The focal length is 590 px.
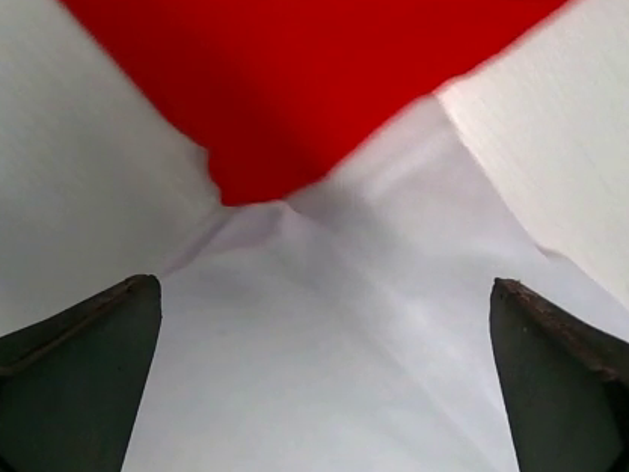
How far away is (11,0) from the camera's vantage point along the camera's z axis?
0.191 meters

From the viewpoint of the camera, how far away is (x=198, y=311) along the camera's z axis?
0.233m

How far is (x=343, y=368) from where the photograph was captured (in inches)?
9.97

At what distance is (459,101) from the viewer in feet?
0.749

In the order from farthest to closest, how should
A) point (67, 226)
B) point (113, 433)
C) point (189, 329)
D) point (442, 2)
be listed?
point (189, 329)
point (67, 226)
point (442, 2)
point (113, 433)

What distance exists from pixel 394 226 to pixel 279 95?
0.257 ft

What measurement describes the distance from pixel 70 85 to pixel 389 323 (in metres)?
0.152

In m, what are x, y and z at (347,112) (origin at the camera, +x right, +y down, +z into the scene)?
(0.011, -0.041, 0.196)

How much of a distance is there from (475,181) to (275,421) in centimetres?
13.1

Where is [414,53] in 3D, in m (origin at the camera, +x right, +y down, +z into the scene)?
(0.034, -0.061, 0.196)

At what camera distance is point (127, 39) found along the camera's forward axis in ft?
0.597

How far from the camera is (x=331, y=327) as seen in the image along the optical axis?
0.808 ft

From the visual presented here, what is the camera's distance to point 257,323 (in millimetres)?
239

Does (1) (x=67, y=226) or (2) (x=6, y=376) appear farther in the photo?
(1) (x=67, y=226)

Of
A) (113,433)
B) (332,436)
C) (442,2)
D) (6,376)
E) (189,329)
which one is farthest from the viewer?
(332,436)

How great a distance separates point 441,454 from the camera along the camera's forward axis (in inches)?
10.90

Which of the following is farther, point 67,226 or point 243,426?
point 243,426

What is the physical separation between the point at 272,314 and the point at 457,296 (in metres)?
0.080

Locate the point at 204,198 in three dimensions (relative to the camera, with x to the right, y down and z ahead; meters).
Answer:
(-0.040, -0.014, 0.221)

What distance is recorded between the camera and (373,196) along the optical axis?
0.233 metres

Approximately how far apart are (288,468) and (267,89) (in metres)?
0.167

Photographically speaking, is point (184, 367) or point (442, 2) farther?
point (184, 367)

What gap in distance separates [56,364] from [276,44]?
0.121m
